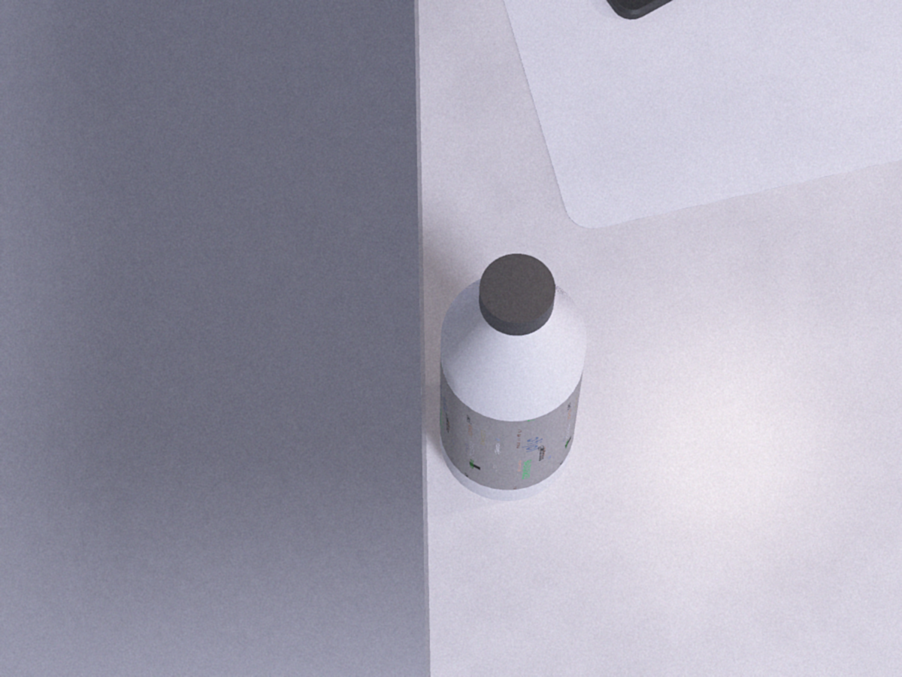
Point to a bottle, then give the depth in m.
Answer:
[510,380], 1.049 m

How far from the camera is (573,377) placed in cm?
106.3

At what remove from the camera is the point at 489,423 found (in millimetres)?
1081

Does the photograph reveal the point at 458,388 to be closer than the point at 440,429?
Yes

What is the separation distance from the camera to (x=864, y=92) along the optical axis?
1247 millimetres

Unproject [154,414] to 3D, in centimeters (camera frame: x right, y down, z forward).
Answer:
(-23.3, 6.0, 204.5)

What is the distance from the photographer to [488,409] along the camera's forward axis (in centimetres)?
106.7

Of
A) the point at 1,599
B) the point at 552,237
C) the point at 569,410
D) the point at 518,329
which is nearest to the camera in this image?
the point at 518,329

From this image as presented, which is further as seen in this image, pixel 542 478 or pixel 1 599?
pixel 1 599

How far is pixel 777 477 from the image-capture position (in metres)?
1.172

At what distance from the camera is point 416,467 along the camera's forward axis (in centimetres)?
202.9

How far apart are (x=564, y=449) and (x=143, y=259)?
1.006m

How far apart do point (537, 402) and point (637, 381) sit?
14.0 centimetres

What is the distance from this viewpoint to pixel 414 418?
204.5 cm

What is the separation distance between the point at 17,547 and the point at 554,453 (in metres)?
0.957

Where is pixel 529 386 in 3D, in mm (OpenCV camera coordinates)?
(32, 19, 1052)

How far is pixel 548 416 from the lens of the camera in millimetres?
1079

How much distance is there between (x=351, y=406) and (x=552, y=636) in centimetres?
91.8
